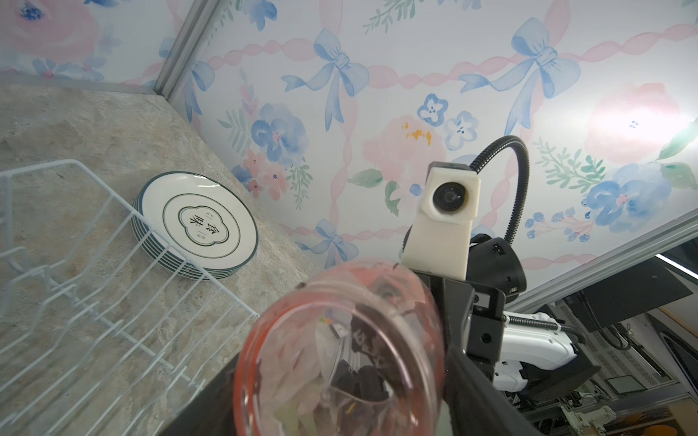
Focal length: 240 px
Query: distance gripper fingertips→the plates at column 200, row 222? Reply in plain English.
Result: Straight-line range from the fingertips to the plates at column 200, row 222: 43.5 centimetres.
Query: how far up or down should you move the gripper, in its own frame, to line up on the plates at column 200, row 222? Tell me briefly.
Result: Go 10.9 centimetres down.
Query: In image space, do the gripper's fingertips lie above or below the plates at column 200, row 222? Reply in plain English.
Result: The gripper's fingertips appear below the plates at column 200, row 222 in the frame.
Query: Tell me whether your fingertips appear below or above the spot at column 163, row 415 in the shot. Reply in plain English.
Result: In the shot, the fingertips are above the spot at column 163, row 415.
